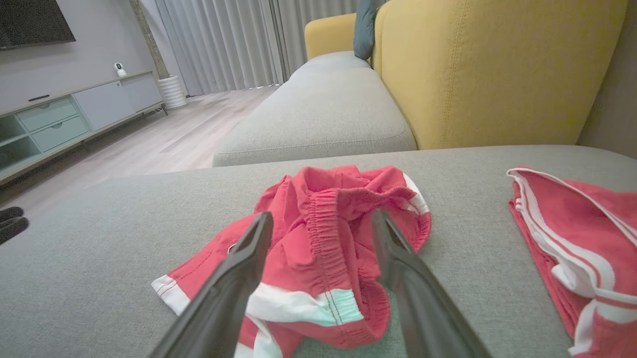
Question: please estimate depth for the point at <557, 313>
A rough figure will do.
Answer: About 0.17 meters.

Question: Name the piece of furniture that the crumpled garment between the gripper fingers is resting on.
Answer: The grey sofa

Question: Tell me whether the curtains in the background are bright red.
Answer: No, the curtains are grey.

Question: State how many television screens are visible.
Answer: One

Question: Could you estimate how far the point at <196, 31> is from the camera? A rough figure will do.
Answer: About 3.27 meters.

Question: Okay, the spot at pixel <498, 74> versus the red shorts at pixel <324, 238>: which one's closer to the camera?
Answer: The red shorts.

